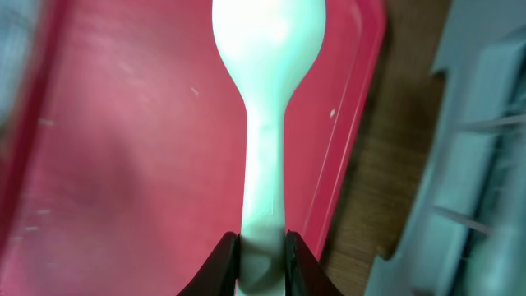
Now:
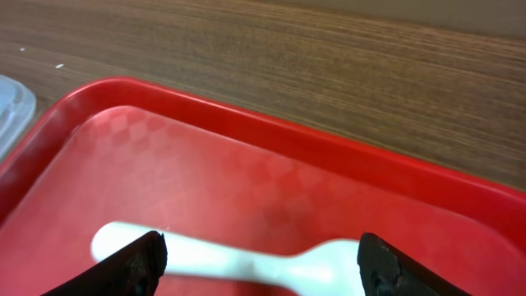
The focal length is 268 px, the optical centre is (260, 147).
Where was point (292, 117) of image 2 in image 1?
out of view
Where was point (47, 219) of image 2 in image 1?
[90, 39]
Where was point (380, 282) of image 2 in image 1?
on the gripper
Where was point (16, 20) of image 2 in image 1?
out of view
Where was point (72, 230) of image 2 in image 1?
[109, 42]
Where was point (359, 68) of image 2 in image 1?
out of view
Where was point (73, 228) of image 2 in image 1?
[109, 41]
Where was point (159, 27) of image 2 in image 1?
out of view
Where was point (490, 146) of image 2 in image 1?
out of view
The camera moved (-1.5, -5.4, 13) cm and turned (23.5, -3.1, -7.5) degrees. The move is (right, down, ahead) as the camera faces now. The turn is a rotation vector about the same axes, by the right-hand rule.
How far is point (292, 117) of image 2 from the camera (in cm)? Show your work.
In image 1: out of view, so can't triangulate
Depth ~ 16.4 cm
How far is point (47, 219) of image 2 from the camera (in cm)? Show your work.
In image 1: (90, 39)
Lens distortion: small
With the camera's turn undone = (90, 39) rotated by (-23.5, 3.1, 7.5) degrees = (130, 138)
Disparity in x = 130 - 47 = 83 px
Pixels from centre = 130 - 260 = -130 px
Depth = (focal length * move right - pixels from centre * move ahead) / disparity = (268 * (-1.5) - (-130) * 13) / 83 = (-402 - (-1690)) / 83 = 1288 / 83 = 15.5 cm
